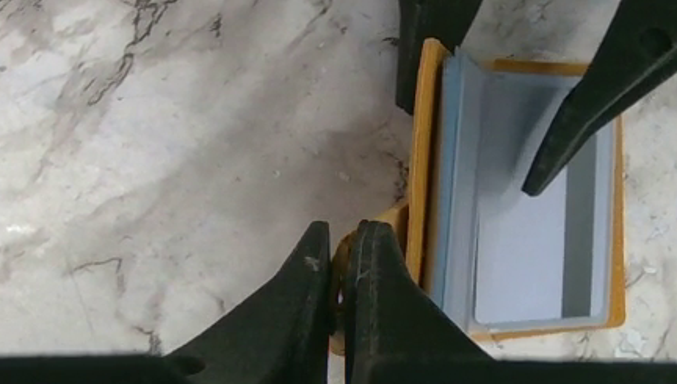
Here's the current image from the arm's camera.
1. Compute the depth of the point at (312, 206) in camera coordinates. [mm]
239
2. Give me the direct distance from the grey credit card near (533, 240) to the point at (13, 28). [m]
0.186
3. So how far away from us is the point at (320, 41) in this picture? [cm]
23.8
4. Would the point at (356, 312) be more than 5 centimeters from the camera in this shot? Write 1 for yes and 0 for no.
1
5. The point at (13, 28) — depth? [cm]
21.6
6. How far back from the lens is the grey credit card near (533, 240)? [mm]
240
